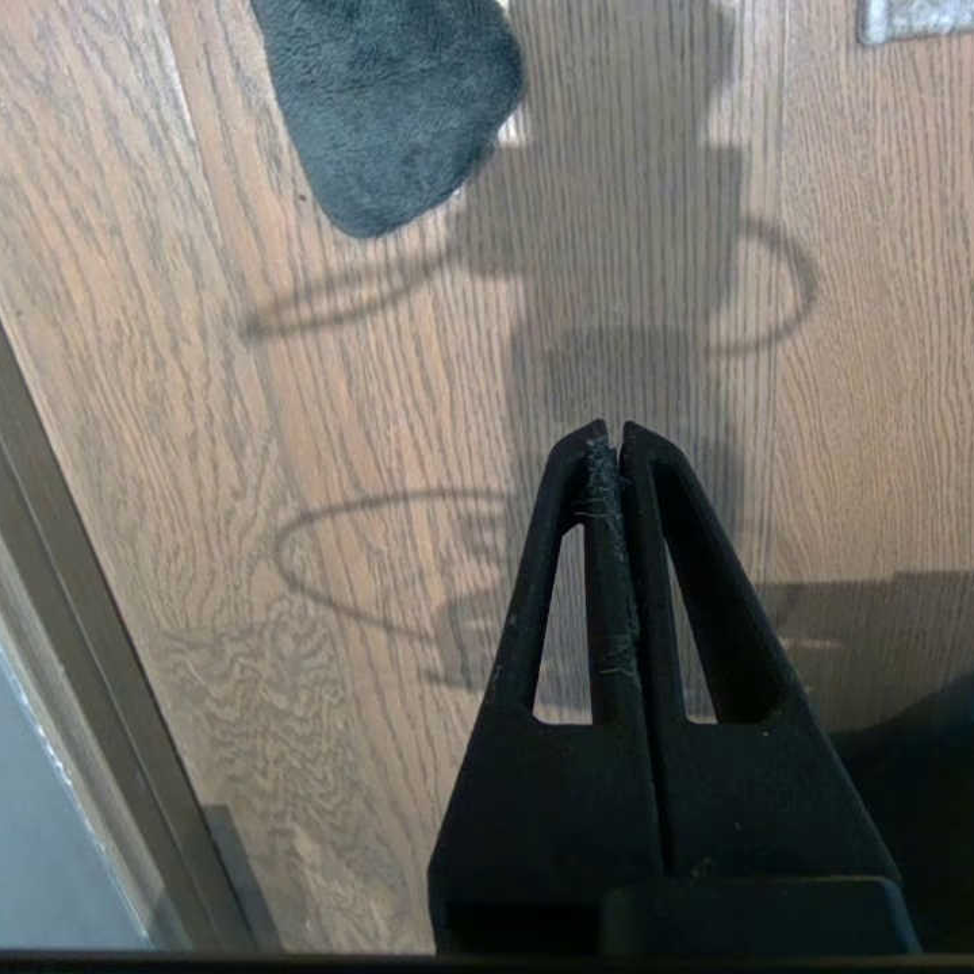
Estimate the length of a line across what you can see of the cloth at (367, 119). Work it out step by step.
Real size ≈ 8.9 cm
Opposite edges: (283, 119), (506, 119)
Size in pixels = 506 - 283 = 223 px
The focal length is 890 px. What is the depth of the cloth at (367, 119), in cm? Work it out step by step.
Depth = focal length × real size / size in pixels = 890 × 8.9 / 223 = 35.5 cm
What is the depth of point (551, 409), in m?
0.443
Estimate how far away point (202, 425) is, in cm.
44.5
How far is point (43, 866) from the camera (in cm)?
45.4
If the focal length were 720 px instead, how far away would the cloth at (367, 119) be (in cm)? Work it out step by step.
Depth = focal length × real size / size in pixels = 720 × 8.9 / 223 = 28.7 cm
